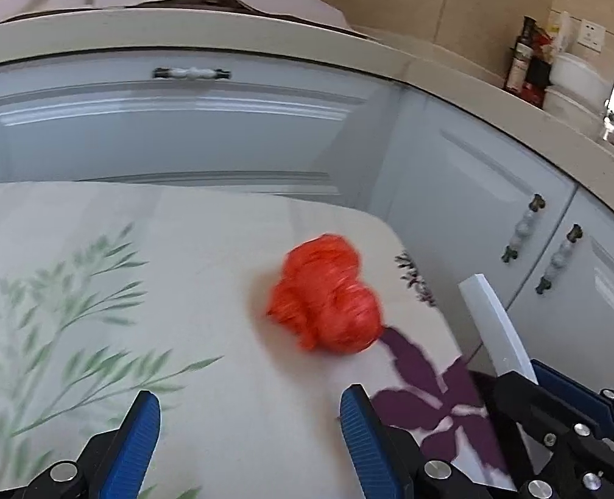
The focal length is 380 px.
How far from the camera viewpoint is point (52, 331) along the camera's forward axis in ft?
0.564

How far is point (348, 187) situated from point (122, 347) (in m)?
0.662

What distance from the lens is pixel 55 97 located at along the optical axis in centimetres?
42.5

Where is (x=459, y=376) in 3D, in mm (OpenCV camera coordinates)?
(103, 79, 223)

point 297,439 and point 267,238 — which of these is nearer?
point 297,439

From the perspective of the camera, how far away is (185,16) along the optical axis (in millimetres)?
436

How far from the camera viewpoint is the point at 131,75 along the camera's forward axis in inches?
18.23

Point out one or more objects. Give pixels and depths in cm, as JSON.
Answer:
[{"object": "table", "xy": [49, 237], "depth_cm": 23.8}, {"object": "red crumpled bag", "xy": [323, 300], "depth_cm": 19.8}]

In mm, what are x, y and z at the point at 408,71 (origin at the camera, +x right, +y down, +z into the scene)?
(203, -345, 647)

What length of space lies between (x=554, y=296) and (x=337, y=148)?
468mm

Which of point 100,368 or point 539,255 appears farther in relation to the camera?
point 539,255

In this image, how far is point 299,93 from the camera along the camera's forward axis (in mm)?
609

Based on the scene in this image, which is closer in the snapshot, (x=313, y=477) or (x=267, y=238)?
(x=313, y=477)

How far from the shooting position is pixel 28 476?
0.342 feet

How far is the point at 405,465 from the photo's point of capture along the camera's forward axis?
0.075 m

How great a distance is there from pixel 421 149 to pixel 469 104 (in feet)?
0.515

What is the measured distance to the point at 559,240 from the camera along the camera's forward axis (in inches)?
17.42

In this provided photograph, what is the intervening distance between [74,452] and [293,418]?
0.353 feet
